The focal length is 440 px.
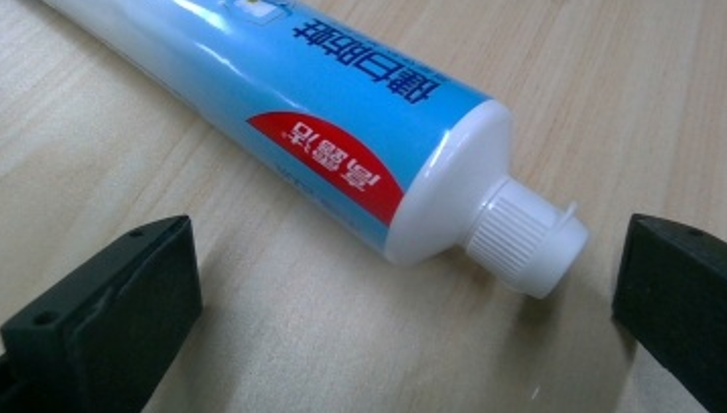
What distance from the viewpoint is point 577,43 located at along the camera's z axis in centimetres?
13.6

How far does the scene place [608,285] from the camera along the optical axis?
0.101 m

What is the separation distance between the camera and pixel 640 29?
0.139 m

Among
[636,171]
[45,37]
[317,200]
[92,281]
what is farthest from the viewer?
[45,37]

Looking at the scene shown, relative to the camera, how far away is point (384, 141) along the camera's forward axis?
0.250ft

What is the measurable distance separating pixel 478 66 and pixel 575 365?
8.5 cm

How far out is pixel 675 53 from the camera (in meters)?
0.134

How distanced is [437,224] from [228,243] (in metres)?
0.052

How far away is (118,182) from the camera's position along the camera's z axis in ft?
0.366

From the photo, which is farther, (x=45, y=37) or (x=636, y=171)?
(x=45, y=37)

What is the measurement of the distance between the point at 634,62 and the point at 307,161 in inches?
4.35

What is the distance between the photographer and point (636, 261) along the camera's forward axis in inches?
3.15

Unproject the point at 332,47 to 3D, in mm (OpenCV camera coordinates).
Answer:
(-6, -31, 86)

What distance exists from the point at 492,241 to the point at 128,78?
4.43 inches

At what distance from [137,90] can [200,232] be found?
5.1 centimetres

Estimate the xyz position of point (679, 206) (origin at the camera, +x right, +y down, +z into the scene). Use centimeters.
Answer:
(7.9, 0.0, 11.0)

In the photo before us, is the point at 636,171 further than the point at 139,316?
Yes

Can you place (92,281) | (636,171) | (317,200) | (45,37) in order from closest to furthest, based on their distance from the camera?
(92,281)
(317,200)
(636,171)
(45,37)

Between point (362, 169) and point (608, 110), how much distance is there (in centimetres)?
8.6

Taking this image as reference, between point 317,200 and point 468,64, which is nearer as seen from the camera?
point 317,200

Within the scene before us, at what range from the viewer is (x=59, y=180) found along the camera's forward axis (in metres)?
0.112

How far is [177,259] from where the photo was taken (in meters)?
0.075

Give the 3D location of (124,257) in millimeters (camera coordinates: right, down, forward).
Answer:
(-36, 8, 67)
